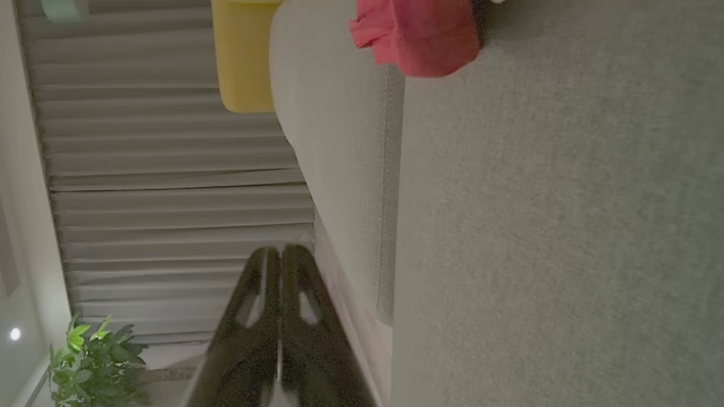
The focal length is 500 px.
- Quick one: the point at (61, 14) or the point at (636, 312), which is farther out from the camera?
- the point at (61, 14)
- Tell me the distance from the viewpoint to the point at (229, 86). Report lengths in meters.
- 2.91 m
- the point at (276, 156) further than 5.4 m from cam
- no
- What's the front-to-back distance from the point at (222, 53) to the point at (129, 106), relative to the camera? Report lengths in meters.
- 0.66 m
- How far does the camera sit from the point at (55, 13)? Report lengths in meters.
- 2.72 m
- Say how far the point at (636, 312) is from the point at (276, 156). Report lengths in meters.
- 3.70 m
